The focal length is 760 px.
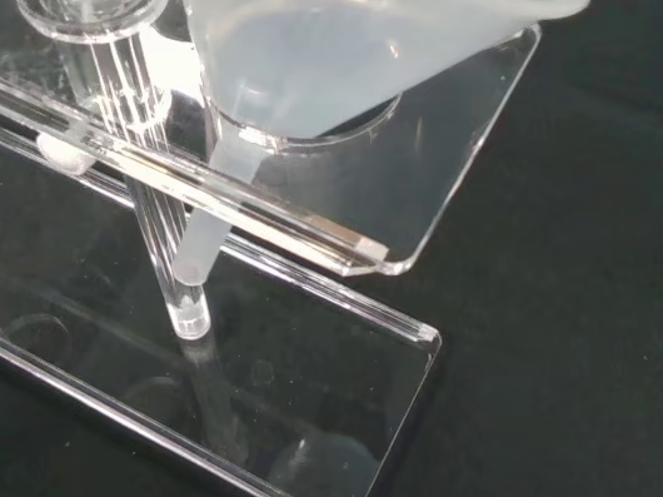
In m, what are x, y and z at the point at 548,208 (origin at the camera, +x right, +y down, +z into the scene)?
(0.108, -0.020, 0.380)

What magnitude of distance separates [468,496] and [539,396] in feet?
0.18

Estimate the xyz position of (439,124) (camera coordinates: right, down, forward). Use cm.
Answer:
(2.2, -2.6, 15.8)

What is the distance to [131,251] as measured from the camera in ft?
1.18

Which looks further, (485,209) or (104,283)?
(485,209)

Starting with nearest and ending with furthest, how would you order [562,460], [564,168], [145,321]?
[562,460], [145,321], [564,168]

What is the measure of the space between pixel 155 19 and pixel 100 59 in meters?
0.02

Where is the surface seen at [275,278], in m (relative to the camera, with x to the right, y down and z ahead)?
(-0.026, 0.014, 0.352)

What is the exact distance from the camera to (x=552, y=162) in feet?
1.30

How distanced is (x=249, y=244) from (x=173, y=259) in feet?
0.28

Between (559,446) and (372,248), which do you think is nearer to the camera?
(372,248)

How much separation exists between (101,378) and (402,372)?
127mm

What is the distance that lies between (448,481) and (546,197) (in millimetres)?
154

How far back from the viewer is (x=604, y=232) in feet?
1.23

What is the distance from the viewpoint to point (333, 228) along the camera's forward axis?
0.14 metres

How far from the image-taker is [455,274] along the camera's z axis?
1.176 ft

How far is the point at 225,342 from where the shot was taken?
1.096 feet

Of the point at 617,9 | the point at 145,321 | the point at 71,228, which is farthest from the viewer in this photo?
the point at 617,9

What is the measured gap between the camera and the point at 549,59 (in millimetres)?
437

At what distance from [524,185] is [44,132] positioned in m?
0.27

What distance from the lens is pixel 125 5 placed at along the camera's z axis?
0.17 metres

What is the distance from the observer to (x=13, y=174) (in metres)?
0.38
